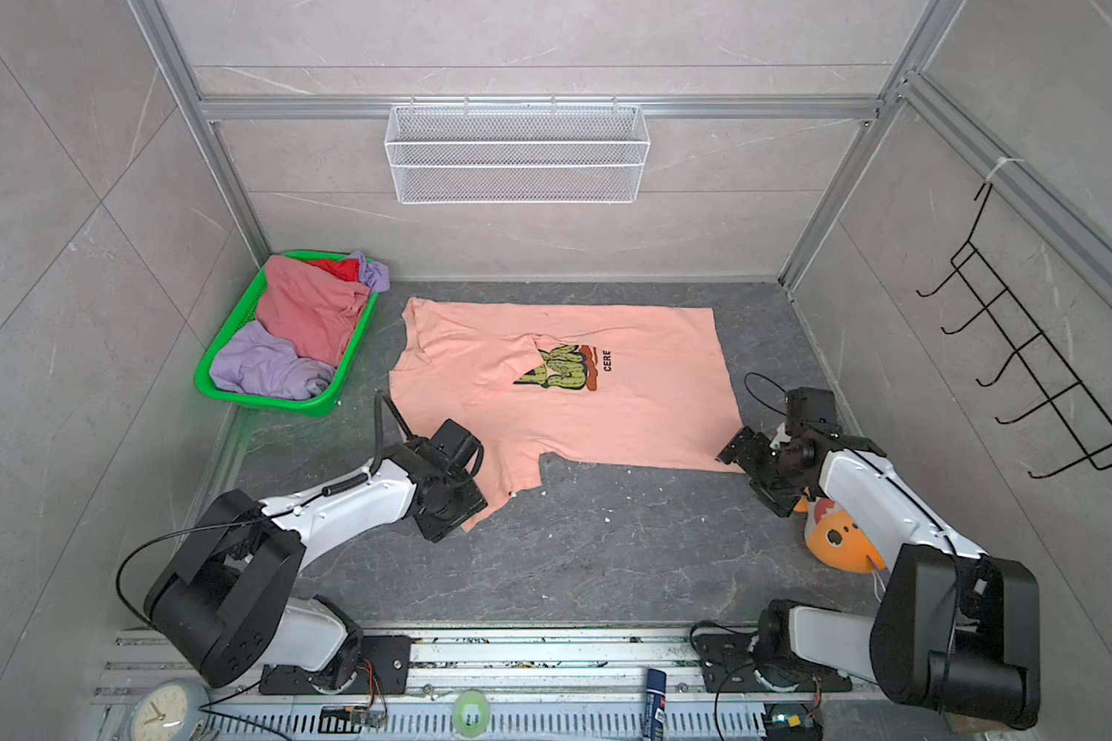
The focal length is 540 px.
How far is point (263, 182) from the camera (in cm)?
107.6
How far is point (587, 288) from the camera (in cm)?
122.3
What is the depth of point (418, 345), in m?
1.104
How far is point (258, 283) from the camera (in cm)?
110.3
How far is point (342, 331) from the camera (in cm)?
104.0
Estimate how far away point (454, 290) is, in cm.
122.6
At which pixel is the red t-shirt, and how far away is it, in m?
(349, 269), 1.077 m
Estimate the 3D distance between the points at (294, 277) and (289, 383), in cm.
23.4
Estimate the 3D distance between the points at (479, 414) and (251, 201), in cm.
64.2
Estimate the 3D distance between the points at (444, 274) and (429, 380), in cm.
32.4
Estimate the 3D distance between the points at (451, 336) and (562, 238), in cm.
32.2
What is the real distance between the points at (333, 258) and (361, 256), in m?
0.058
